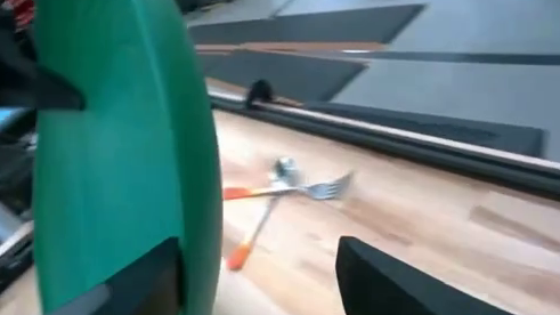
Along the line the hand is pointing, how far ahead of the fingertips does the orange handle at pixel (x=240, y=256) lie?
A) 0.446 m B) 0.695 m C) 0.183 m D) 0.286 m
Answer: D) 0.286 m
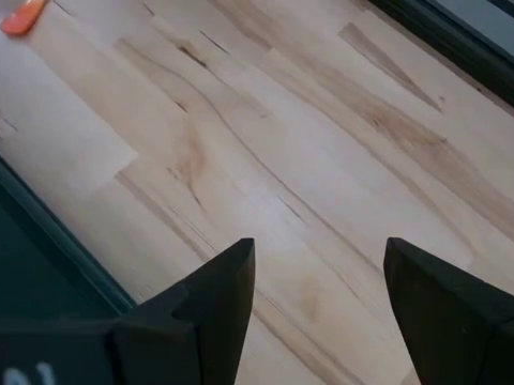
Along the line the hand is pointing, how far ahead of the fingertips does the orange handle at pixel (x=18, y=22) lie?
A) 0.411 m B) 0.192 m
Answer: B) 0.192 m
